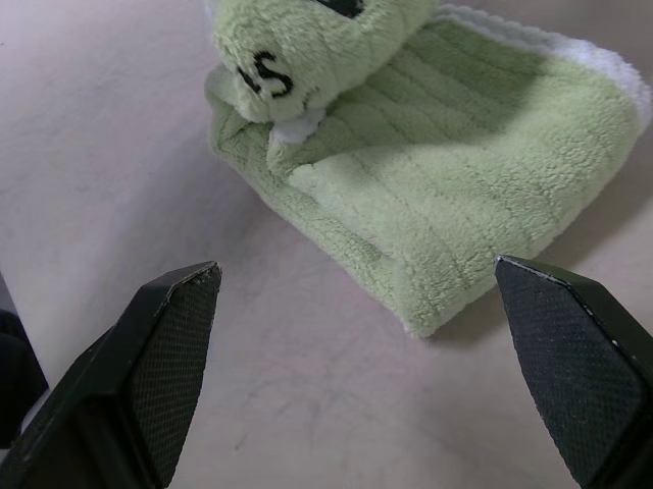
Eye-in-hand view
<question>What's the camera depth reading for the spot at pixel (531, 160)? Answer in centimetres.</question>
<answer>Approximately 13.4 cm</answer>
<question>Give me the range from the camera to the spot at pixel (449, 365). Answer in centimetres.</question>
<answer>Approximately 13.8 cm</answer>
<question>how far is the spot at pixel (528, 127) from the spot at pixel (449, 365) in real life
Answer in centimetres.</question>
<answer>Approximately 8.9 cm</answer>
